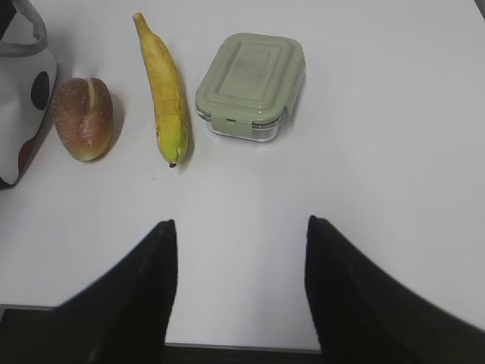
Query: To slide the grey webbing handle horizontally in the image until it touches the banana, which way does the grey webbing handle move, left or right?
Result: right
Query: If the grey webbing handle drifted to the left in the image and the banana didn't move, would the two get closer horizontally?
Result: no
